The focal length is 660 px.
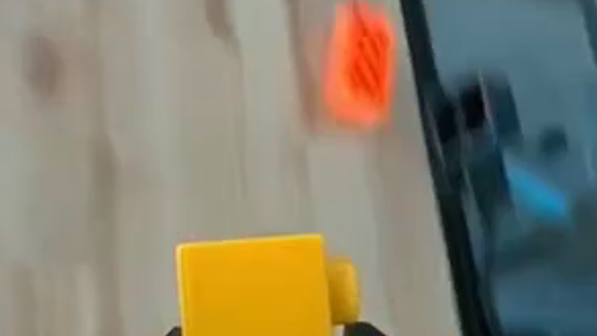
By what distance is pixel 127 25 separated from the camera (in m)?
0.387

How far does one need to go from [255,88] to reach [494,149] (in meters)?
0.153

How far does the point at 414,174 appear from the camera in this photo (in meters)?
0.455

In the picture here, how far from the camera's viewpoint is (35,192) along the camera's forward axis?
0.323 meters

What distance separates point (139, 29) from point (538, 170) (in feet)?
0.915

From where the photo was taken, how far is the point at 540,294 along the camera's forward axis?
457 millimetres

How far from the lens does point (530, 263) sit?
0.456 meters

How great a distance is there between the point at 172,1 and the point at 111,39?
5.2 centimetres

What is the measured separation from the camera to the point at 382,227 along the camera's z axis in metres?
0.425

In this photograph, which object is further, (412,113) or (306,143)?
(412,113)

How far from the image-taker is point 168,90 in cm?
38.5

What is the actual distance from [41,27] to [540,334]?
1.215 ft

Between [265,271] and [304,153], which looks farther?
[304,153]

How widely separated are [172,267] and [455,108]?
0.219m

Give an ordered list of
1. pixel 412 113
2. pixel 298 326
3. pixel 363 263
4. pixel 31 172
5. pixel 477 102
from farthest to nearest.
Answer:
pixel 412 113 → pixel 477 102 → pixel 363 263 → pixel 31 172 → pixel 298 326

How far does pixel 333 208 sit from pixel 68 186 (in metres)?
0.161

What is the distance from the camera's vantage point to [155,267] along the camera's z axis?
341 mm

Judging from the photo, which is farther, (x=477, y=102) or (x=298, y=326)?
(x=477, y=102)

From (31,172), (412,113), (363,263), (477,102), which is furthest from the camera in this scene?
(412,113)

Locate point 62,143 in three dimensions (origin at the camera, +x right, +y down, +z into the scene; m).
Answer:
(-0.125, -0.013, 0.340)

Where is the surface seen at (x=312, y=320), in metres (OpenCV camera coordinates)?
(0.002, 0.021, 0.090)

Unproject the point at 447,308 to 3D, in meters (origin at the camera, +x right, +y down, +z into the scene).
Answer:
(0.093, 0.090, 0.427)

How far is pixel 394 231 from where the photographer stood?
0.429 m
